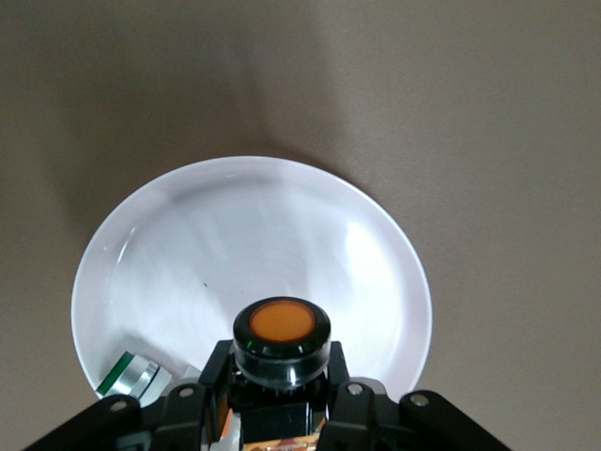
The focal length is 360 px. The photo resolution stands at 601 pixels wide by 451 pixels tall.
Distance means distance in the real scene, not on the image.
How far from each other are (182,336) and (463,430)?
152 millimetres

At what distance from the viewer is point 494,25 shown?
167 millimetres

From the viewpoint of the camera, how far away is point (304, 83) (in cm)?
17.1

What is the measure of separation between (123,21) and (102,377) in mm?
174

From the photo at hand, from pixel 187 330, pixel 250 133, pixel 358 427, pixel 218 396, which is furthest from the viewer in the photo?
pixel 187 330

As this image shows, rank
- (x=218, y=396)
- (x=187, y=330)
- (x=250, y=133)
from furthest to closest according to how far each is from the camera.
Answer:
(x=187, y=330) → (x=250, y=133) → (x=218, y=396)

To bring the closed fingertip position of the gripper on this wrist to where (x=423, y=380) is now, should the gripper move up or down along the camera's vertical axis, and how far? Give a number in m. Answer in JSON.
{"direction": "down", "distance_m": 0.033}

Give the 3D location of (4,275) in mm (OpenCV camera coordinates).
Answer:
(-159, 26, 191)

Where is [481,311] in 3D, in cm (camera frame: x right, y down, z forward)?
(10.2, 4.8, 20.6)

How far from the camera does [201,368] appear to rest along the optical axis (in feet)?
0.675

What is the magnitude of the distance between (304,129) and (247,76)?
0.036 meters

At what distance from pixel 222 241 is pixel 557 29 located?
7.44 inches

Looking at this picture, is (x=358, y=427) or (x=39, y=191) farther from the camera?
(x=39, y=191)

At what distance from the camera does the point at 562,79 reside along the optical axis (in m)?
0.174

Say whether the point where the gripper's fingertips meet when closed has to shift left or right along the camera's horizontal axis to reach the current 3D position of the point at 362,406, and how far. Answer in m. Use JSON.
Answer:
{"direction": "right", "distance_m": 0.028}

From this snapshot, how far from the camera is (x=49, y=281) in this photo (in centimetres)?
19.3

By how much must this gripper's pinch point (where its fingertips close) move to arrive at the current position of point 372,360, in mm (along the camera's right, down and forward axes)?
(50, 16, 42)

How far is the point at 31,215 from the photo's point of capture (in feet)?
0.602

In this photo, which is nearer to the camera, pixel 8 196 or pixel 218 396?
pixel 218 396

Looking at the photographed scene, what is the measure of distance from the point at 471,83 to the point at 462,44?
18mm

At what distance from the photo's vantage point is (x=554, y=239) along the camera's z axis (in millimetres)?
196

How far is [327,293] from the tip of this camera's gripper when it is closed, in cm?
4.7

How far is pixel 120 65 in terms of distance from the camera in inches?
6.55

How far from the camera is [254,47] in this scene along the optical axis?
0.166m

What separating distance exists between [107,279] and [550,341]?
0.252m

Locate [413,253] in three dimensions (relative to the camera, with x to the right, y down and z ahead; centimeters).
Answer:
(5.5, 1.3, 17.9)

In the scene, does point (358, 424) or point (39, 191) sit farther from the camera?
point (39, 191)
